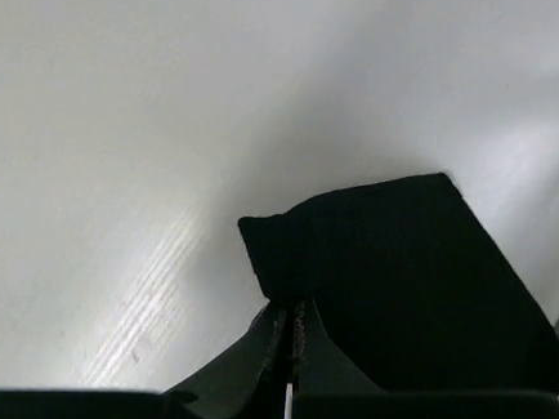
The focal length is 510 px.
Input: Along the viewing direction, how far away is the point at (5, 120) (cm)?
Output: 36.3 cm.
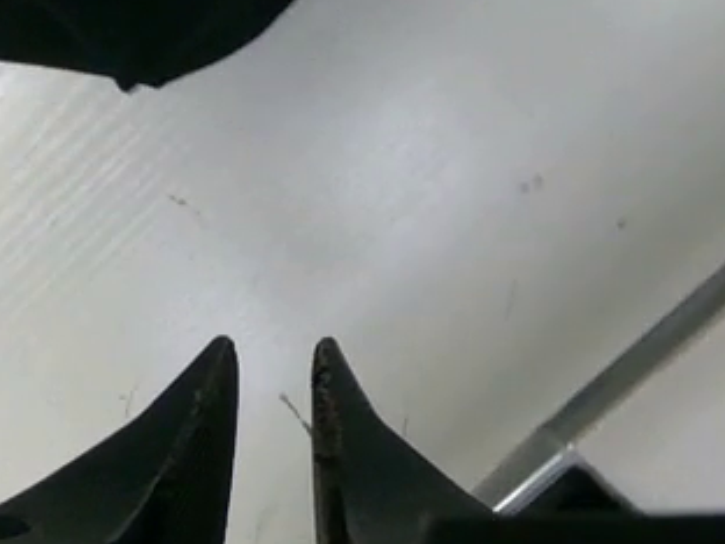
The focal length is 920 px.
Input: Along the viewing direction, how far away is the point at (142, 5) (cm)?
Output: 26.5 cm.
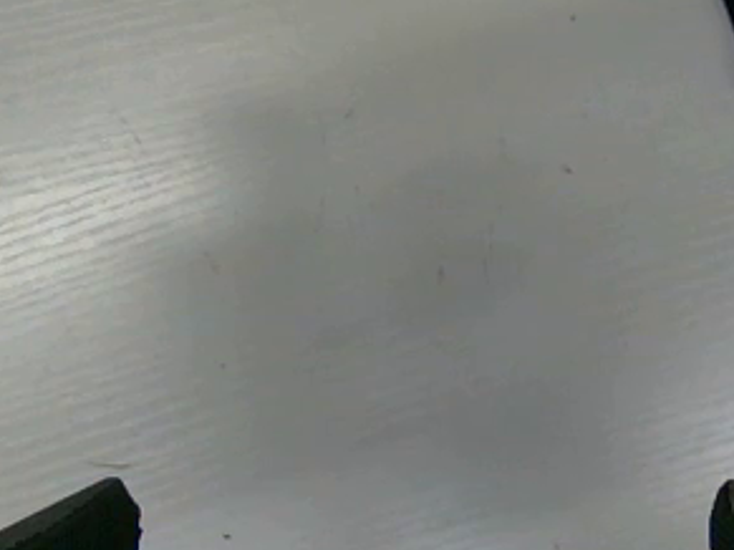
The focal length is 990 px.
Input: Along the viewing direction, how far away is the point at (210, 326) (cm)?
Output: 30.0 cm.
